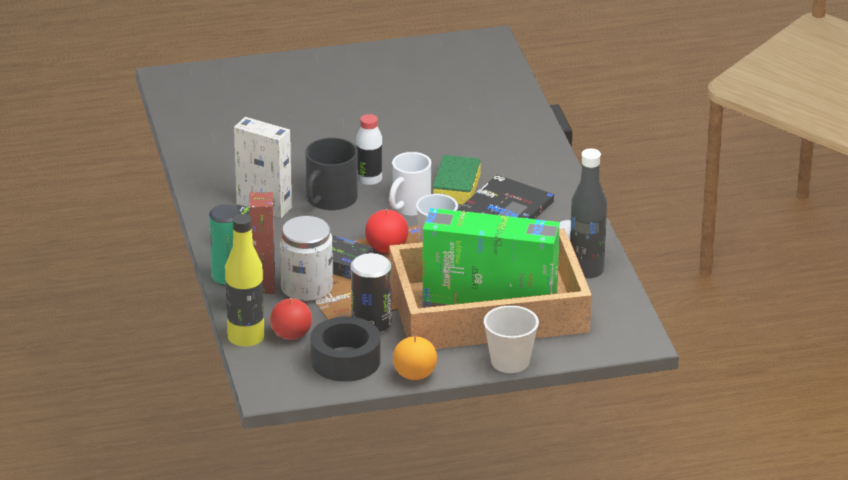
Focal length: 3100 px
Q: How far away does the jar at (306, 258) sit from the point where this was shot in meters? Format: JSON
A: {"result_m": 5.1}
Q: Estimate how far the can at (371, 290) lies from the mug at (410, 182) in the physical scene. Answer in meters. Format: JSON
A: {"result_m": 0.4}
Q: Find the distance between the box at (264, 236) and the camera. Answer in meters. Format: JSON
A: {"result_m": 5.1}
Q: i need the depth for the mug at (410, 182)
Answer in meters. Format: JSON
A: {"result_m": 5.4}
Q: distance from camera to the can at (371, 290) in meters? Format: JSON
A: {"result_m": 5.1}
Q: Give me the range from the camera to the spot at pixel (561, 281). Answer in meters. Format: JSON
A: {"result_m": 5.2}
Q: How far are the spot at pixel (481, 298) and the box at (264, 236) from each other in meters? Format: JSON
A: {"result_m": 0.4}
